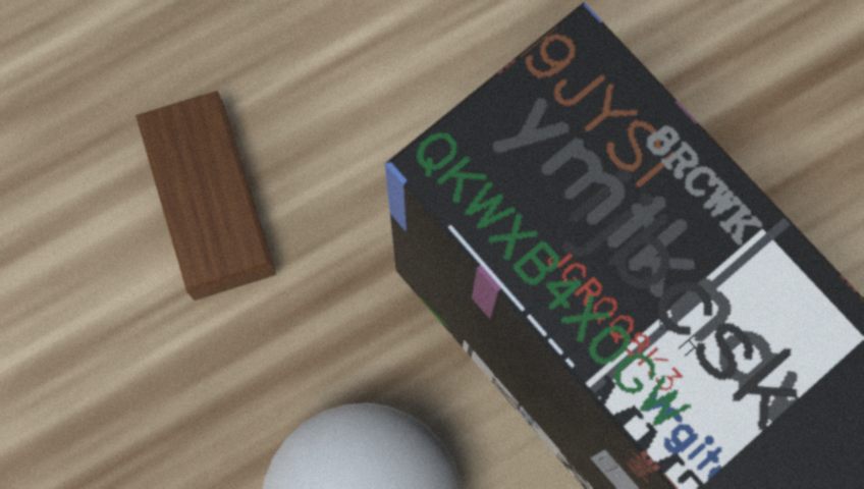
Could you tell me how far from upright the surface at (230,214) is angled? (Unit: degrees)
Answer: 90
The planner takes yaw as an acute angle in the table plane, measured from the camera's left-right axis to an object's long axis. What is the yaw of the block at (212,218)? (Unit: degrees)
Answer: 72
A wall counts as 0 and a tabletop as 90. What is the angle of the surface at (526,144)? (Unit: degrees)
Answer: 90
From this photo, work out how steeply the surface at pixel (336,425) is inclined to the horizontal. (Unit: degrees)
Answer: 50
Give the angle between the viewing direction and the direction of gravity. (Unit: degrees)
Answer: 13
